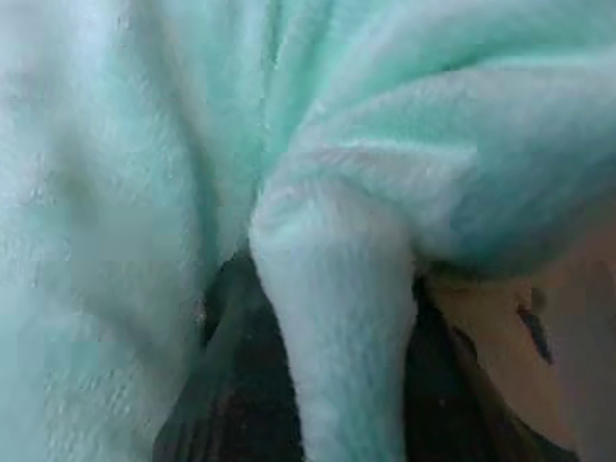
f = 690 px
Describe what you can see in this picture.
A soft, fuzzy mint-green fabric fills most of the view in folds, with a dark object partly hidden behind it at the bottom and a brownish area at the lower right.
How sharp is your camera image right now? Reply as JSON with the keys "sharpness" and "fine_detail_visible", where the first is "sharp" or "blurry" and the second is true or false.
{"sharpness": "blurry", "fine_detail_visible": false}
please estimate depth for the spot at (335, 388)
0.060 m
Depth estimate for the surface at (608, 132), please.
0.069 m
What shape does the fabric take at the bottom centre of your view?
It hangs down as a long, narrow, rounded strip, a bit like a tube.
